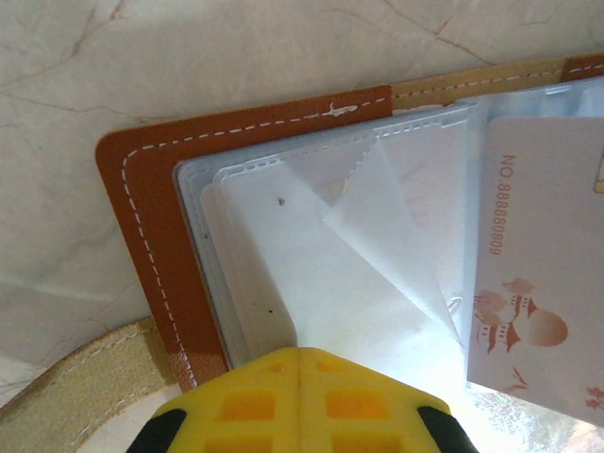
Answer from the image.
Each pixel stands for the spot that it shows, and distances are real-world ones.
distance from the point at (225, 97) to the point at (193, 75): 0.7 cm
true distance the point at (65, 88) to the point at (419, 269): 8.0 cm
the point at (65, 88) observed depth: 6.2 cm
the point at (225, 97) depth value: 7.0 cm
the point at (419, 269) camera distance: 8.7 cm
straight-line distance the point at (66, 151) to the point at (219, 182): 2.8 cm
